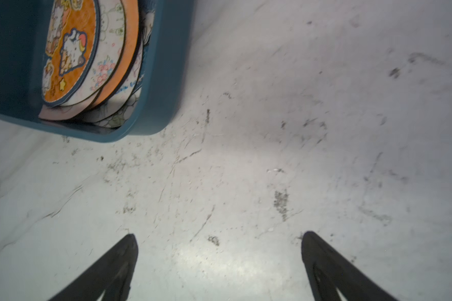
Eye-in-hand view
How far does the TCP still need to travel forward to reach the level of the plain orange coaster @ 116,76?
The fingertips would come level with the plain orange coaster @ 116,76 after a forward move of 0.174 meters.

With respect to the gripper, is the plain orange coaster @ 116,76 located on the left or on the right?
Relative to the end effector, the plain orange coaster @ 116,76 falls on the left.

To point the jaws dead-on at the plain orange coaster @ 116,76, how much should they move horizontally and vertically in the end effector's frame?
To line the gripper up with the plain orange coaster @ 116,76 in its own frame, it should move 0.134 meters to the left and 0.063 meters up.

